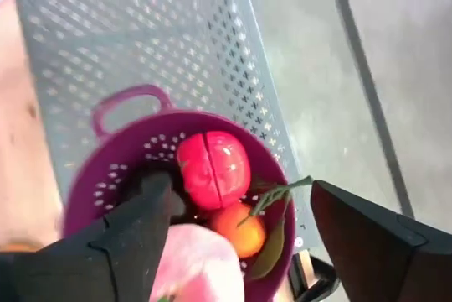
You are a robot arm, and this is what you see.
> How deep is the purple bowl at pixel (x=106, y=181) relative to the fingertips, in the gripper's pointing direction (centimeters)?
6.6 cm
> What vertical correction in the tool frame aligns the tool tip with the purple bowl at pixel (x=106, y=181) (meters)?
down by 0.028 m
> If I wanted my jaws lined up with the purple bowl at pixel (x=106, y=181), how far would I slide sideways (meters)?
left by 0.087 m
